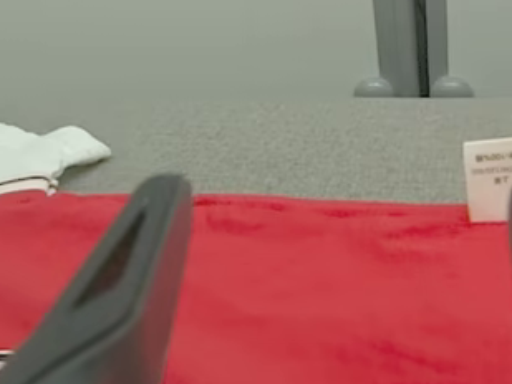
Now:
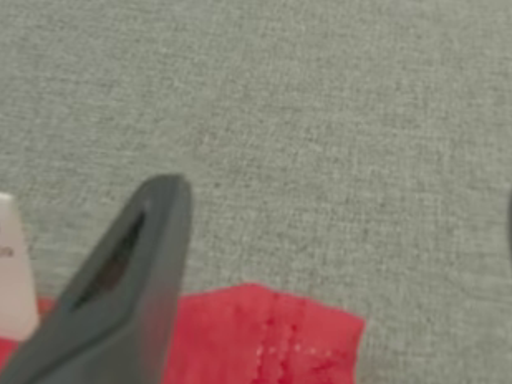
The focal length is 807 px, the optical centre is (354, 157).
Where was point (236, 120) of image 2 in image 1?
out of view
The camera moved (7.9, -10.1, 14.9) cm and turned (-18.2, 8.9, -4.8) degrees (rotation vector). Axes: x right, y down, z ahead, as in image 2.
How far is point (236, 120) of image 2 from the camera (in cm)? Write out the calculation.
Same point in image 1: out of view, so can't triangulate
Depth by eye: about 20.7 cm
